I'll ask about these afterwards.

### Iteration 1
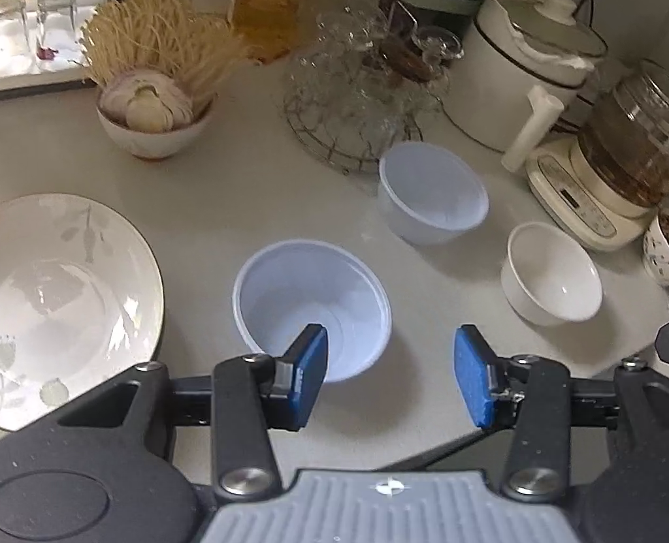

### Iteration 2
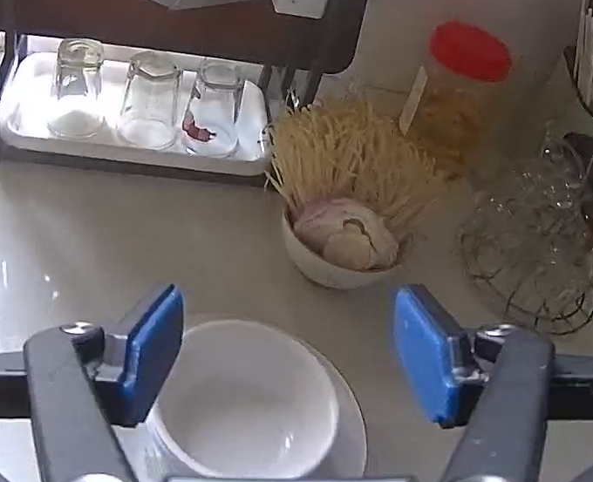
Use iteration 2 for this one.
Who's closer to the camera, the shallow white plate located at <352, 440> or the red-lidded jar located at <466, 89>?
the shallow white plate

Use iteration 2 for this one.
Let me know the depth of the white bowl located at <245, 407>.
0.465 m

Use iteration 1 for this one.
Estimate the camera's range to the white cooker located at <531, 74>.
0.510 m

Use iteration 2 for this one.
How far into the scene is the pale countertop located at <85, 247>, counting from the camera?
0.544 m

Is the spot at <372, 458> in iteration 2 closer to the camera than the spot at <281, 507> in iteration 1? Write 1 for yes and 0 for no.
0

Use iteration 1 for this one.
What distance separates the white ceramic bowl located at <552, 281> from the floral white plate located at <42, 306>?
0.491 m

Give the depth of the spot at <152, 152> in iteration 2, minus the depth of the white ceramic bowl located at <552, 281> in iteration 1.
0.117 m

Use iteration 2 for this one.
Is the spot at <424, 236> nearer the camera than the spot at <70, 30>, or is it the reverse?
the spot at <70, 30>

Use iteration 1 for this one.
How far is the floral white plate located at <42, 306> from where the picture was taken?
0.318 m

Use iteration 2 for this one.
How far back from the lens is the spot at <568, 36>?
0.724 m

